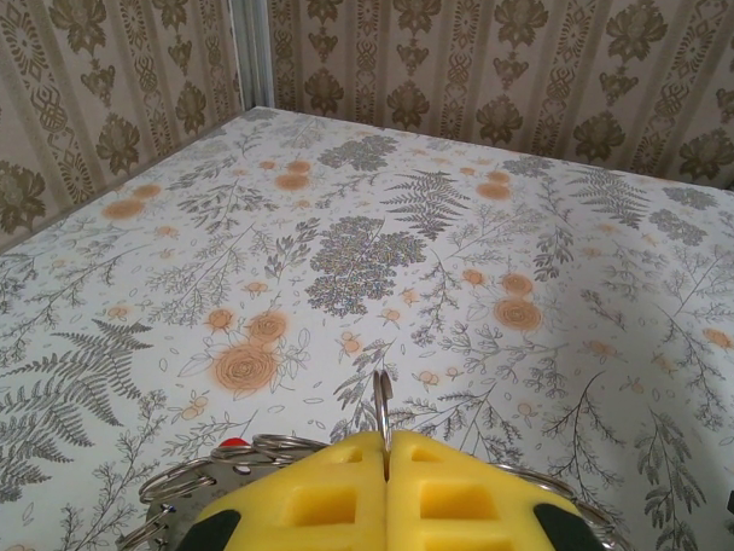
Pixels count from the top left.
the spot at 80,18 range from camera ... 19.2 inches
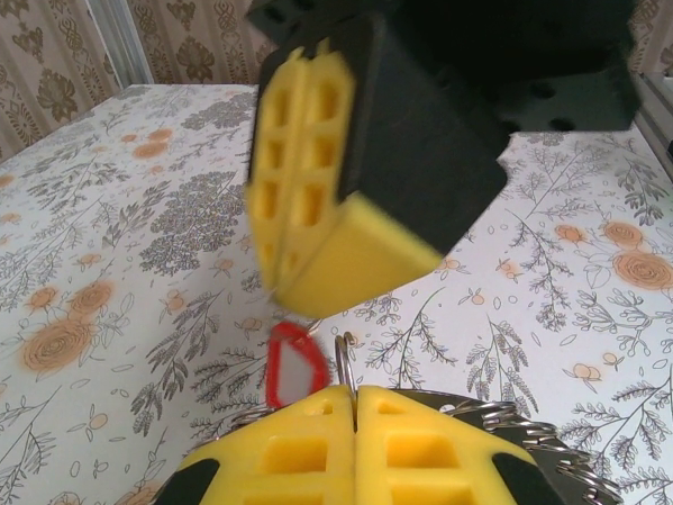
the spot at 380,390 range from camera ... 3.4 inches
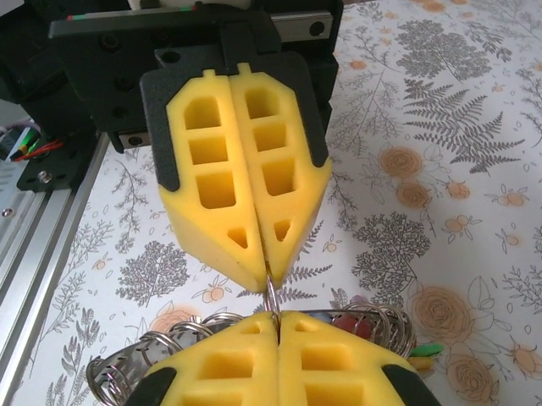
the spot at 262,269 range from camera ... 3.5 inches
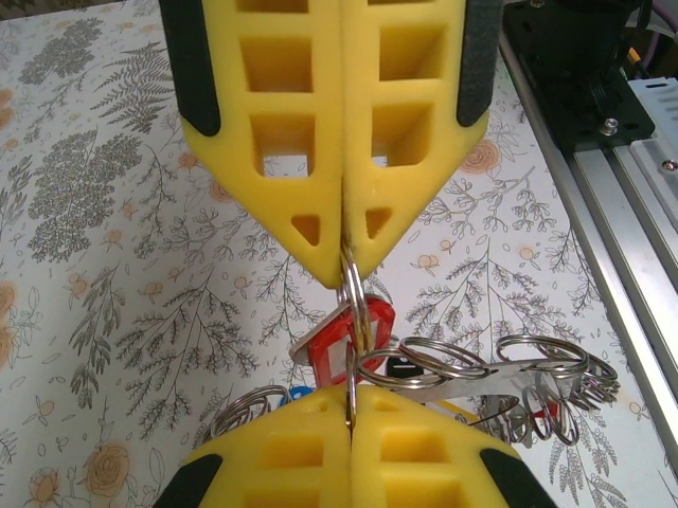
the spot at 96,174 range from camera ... 14.9 inches
